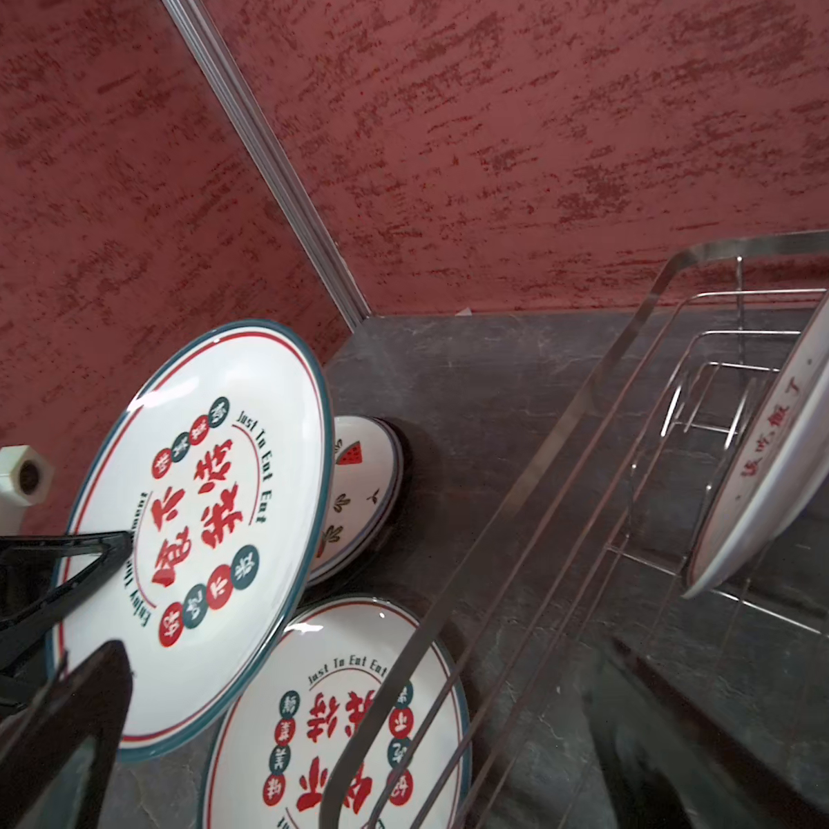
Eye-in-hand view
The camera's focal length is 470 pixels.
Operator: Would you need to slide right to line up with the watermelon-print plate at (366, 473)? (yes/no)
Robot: yes
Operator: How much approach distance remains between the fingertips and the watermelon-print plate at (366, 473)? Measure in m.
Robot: 0.328 m
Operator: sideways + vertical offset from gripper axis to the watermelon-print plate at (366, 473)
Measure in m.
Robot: right: 0.020 m / down: 0.183 m
